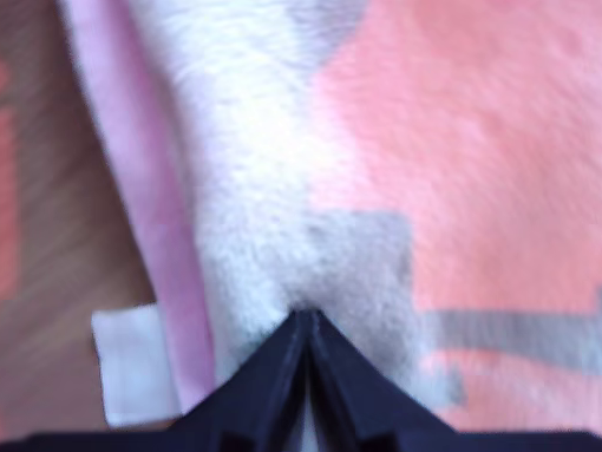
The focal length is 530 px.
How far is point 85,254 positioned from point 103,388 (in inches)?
1.34

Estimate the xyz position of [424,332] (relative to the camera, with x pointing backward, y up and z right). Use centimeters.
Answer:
(-13.1, -2.6, 3.0)

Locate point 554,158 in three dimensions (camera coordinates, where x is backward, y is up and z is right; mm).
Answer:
(-130, 16, 61)

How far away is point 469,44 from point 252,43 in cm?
5.2

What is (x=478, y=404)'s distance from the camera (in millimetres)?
134

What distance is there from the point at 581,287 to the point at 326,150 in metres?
0.071

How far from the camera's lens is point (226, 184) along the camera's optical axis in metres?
0.119

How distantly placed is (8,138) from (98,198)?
25mm

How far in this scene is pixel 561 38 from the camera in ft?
0.420

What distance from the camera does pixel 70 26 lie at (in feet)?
0.417

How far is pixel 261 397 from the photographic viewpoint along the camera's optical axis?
0.090 m

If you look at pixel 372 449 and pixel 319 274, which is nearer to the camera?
pixel 372 449

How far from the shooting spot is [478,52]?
0.128m

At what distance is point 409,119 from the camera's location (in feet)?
0.424

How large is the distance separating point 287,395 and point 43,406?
0.238ft

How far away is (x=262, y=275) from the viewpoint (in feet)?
0.391

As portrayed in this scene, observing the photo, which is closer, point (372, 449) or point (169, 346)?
point (372, 449)

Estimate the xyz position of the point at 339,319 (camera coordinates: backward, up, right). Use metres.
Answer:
(-0.125, -0.022, 0.009)

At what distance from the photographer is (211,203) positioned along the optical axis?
0.118 meters

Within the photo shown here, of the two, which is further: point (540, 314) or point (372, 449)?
point (540, 314)

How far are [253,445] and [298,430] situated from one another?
0.043m
